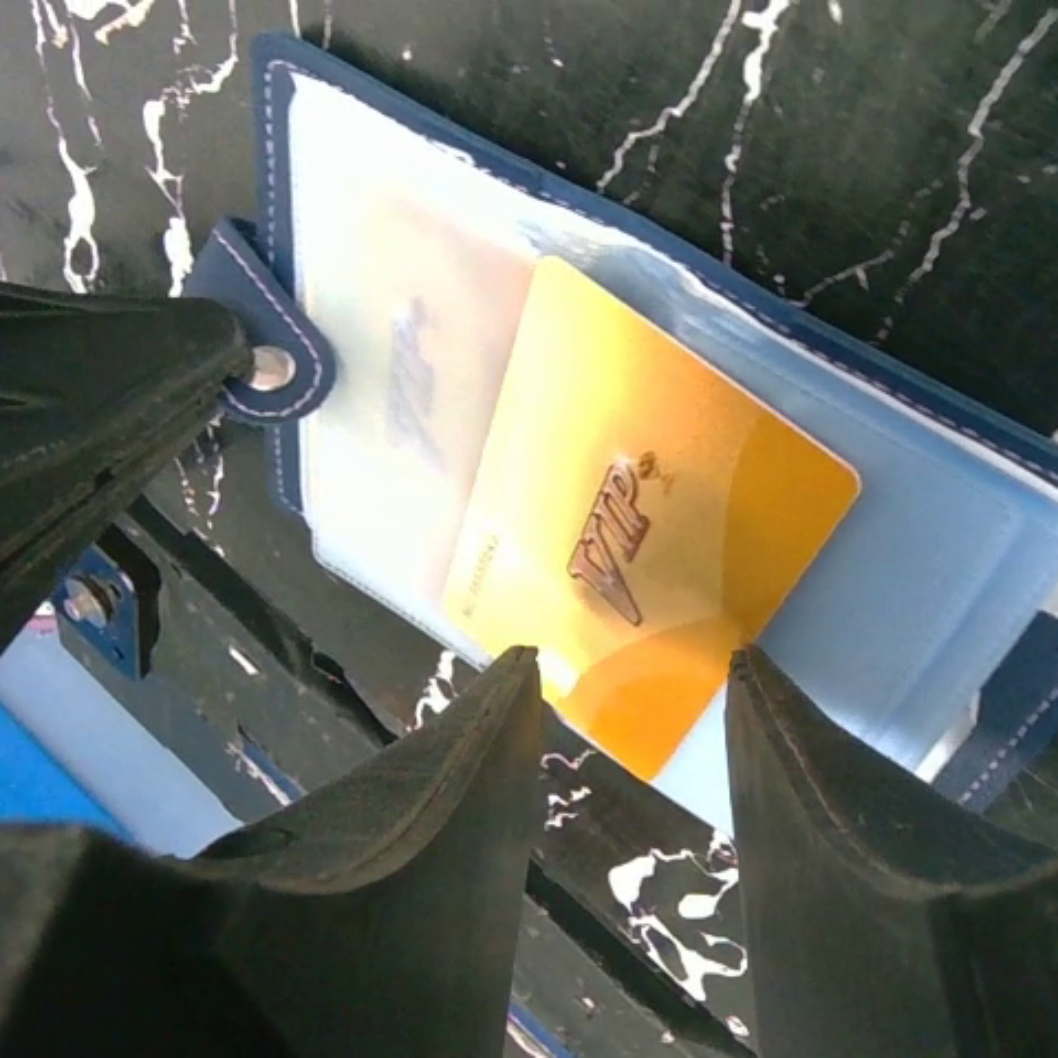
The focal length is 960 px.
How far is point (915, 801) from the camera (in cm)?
8.5
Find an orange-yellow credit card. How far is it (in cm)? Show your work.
Pixel: (657, 505)
Endpoints: (487, 436), (760, 631)
Size in pixels = sqrt((760 - 487)^2 + (631 - 436)^2) = 335 px
Physical size: about 5.5 cm
Depth = focal length * physical size / size in pixels = 960 * 5.5 / 335 = 15.8 cm
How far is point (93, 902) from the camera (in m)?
0.035
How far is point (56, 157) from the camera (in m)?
0.210
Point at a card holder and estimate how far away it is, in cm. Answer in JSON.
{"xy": [1008, 560], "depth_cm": 12.1}
